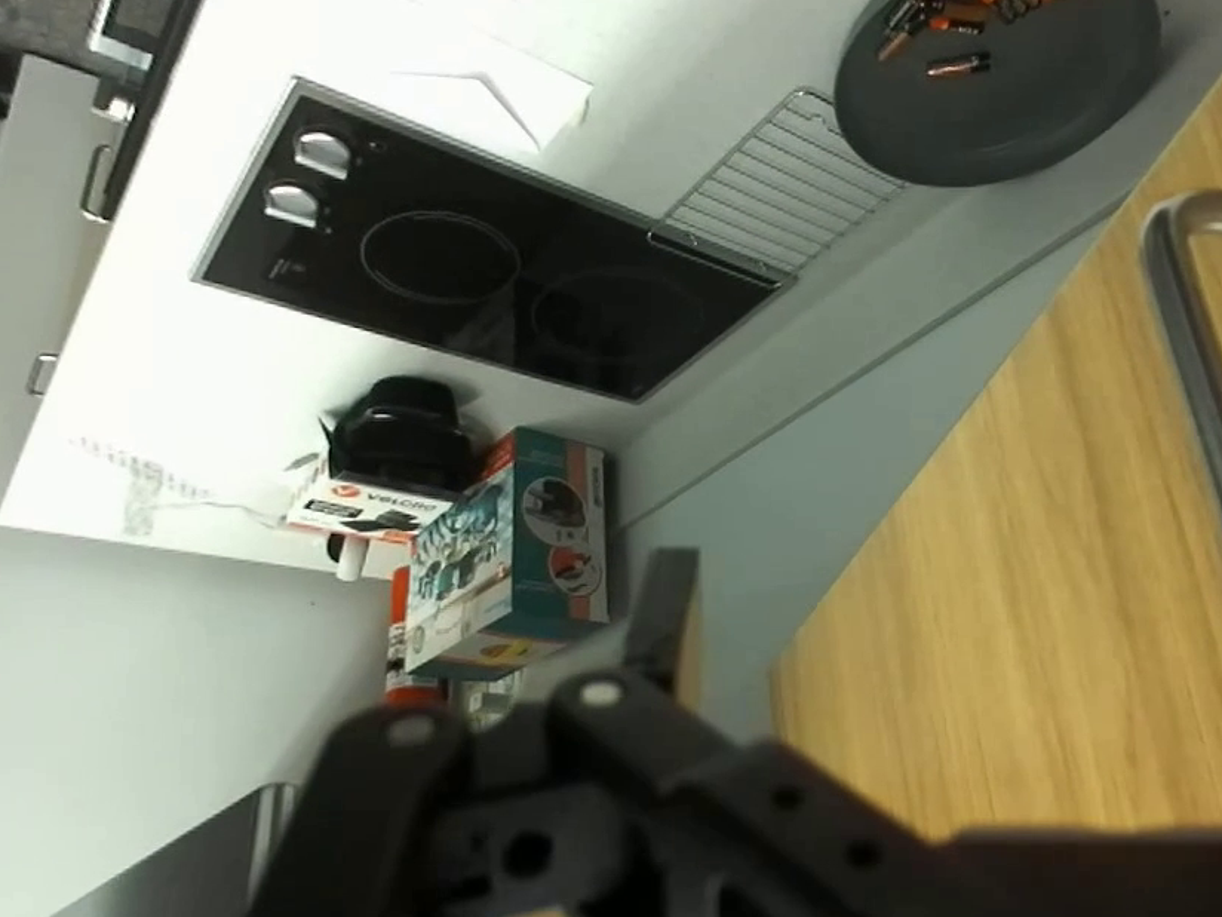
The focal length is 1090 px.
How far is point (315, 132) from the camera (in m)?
0.87
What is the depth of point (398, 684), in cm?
164.3
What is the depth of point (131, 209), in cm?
94.0
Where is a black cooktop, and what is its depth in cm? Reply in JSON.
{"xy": [396, 235], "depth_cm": 99.6}
